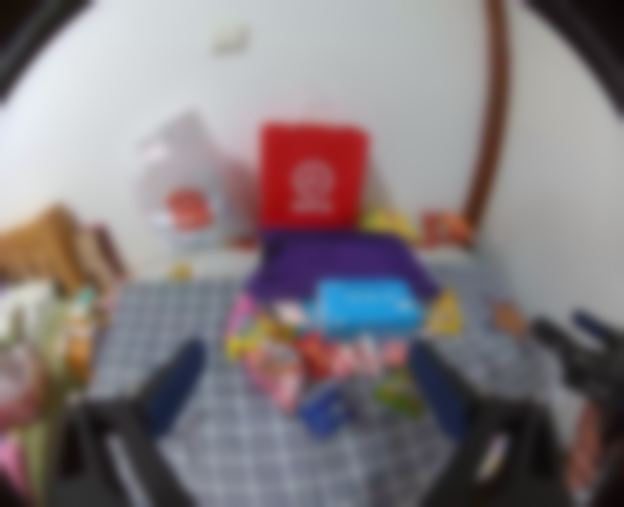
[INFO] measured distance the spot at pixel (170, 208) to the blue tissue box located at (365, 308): 44.2 cm
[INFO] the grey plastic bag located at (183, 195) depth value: 42.9 cm
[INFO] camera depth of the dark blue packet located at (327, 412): 24.9 cm
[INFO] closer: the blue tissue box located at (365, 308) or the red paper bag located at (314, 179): The blue tissue box
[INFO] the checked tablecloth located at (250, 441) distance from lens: 22.9 cm
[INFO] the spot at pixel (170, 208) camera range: 44.8 cm
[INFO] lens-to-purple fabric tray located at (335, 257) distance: 53.1 cm
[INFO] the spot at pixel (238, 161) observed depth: 55.3 cm
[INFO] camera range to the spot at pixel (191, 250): 52.1 cm
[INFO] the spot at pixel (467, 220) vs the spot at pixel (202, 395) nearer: The spot at pixel (202, 395)
